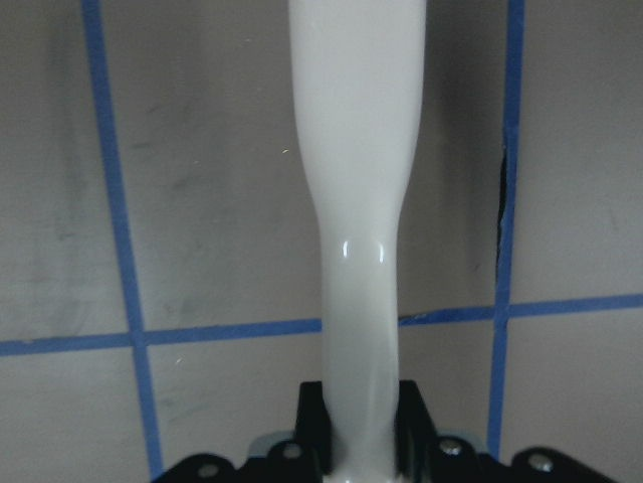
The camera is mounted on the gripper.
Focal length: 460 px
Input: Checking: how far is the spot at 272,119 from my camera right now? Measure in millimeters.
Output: around 271 millimeters
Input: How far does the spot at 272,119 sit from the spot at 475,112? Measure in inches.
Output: around 4.7 inches
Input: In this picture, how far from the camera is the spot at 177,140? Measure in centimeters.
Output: around 27.0 centimeters
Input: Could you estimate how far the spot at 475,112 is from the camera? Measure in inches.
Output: around 10.9 inches
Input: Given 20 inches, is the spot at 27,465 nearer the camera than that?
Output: yes
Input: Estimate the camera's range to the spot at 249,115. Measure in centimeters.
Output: around 27.0 centimeters
